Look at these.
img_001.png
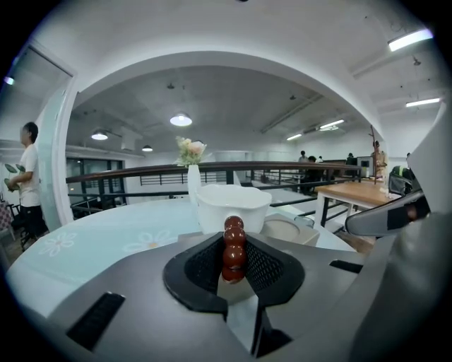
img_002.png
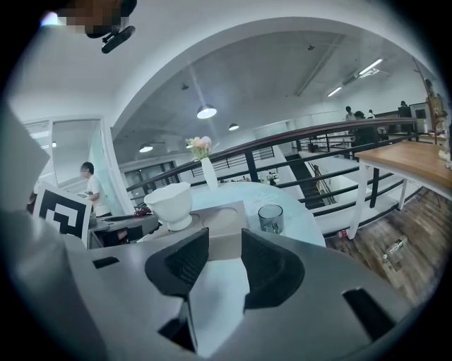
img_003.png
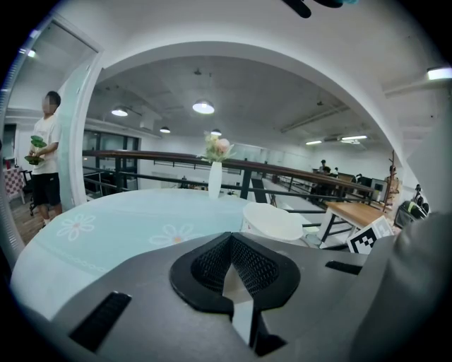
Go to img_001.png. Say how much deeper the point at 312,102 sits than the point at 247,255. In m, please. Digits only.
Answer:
2.50
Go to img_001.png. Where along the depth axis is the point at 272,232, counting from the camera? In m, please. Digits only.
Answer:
0.18
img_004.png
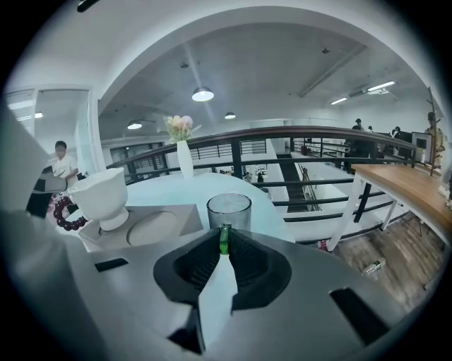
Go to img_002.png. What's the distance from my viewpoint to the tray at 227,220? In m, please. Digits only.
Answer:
0.20
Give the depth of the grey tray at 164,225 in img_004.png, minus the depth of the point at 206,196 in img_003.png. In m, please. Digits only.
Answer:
-0.49
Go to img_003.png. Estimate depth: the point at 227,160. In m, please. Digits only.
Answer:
0.83
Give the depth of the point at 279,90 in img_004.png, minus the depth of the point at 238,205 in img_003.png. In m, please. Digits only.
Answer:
2.80
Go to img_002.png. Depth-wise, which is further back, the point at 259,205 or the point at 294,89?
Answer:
point at 294,89
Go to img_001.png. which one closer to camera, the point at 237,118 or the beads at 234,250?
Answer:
beads at 234,250
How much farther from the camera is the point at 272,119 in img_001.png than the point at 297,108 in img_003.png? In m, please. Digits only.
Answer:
1.26
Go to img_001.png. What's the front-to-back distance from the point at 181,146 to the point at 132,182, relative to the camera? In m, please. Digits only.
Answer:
4.15
